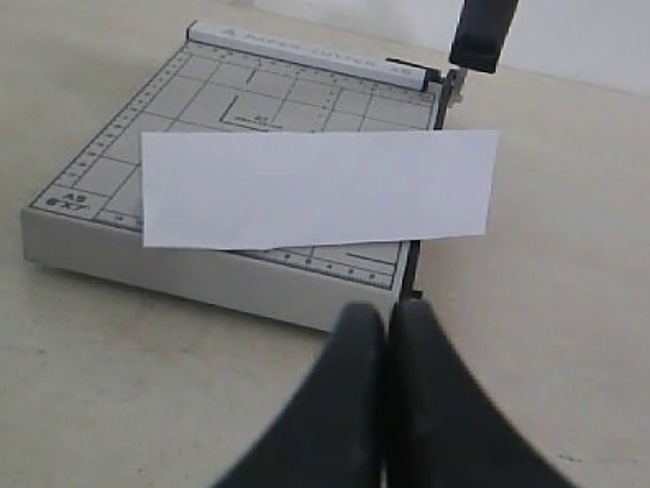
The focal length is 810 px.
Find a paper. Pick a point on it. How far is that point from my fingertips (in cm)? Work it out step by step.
Where the fingertips would meet: at (387, 358), depth ≈ 12.0 cm
Paper: at (227, 193), depth ≈ 40.3 cm
Ahead = object depth - fingertip depth = 40.3 - 12.0 = 28.3 cm
Right of the fingertips ≈ -8.1 cm
Down from the fingertips ≈ -0.7 cm
Distance = √(ahead² + right² + down²) = √(28.3² + (-8.1)² + (-0.7)²) = 29.4 cm
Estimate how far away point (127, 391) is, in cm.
34.0
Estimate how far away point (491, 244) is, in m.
0.468
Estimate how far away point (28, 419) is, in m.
0.321
